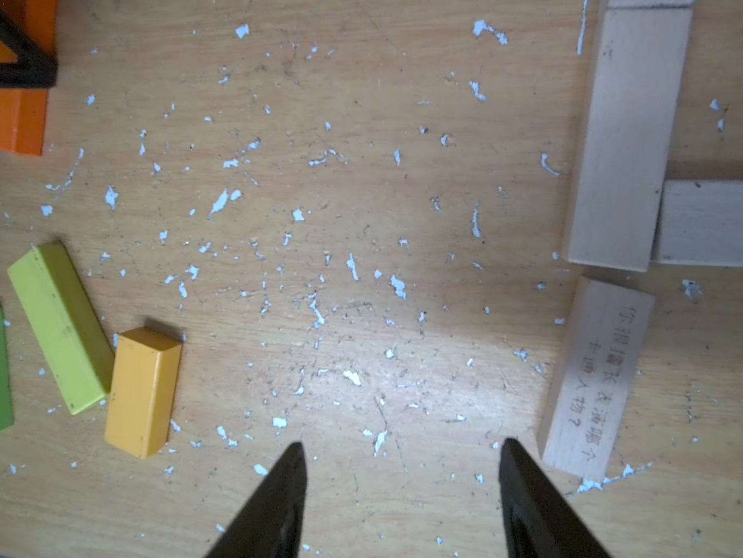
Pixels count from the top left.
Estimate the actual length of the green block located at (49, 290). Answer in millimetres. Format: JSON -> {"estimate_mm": 89}
